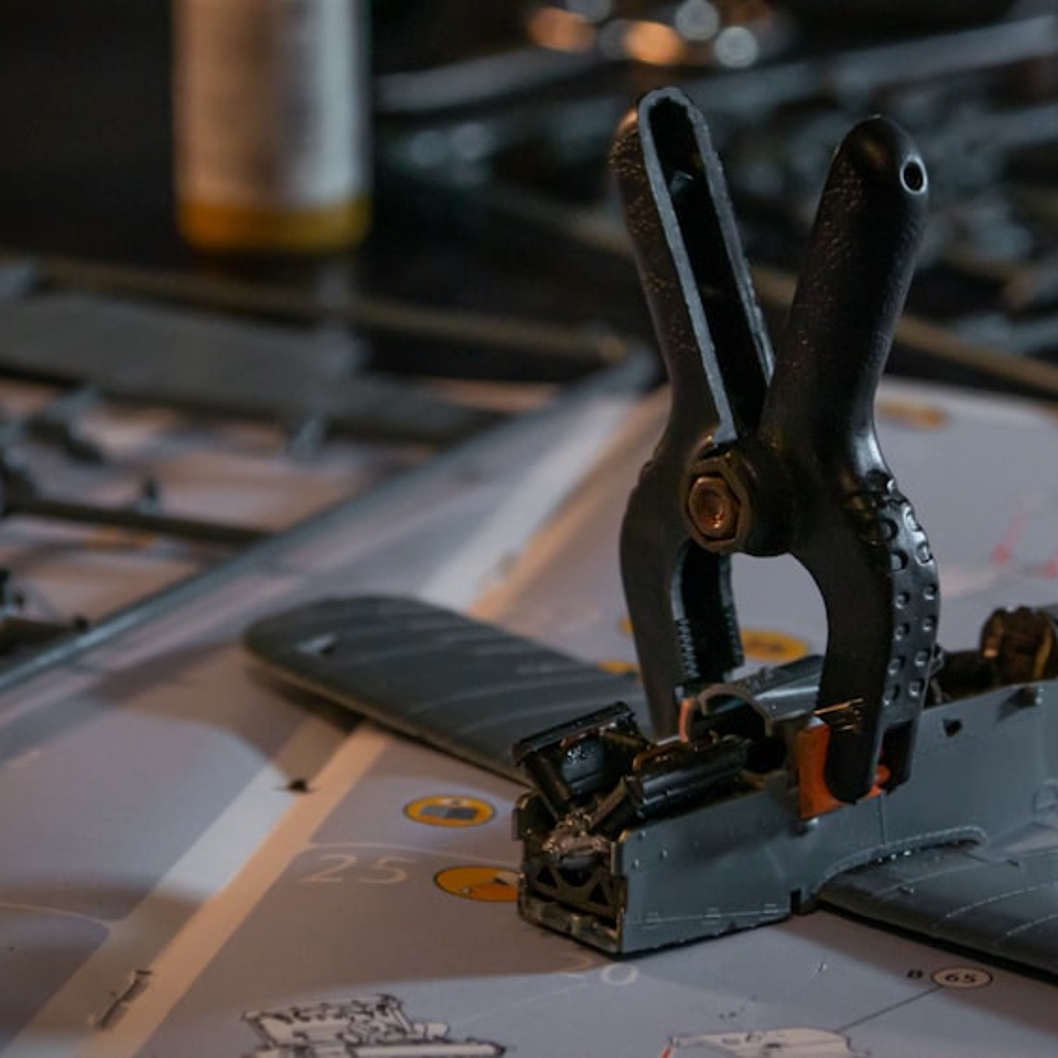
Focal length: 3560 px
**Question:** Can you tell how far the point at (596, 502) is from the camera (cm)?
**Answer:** 59.5 centimeters

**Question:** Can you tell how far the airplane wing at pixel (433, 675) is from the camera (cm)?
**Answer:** 49.6 centimeters

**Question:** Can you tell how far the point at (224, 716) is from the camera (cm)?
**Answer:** 50.5 centimeters

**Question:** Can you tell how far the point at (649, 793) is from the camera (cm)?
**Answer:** 42.0 centimeters

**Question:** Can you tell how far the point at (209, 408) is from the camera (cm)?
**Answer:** 62.4 centimeters

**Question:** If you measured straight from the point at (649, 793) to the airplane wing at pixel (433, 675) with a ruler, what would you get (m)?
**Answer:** 0.081 meters

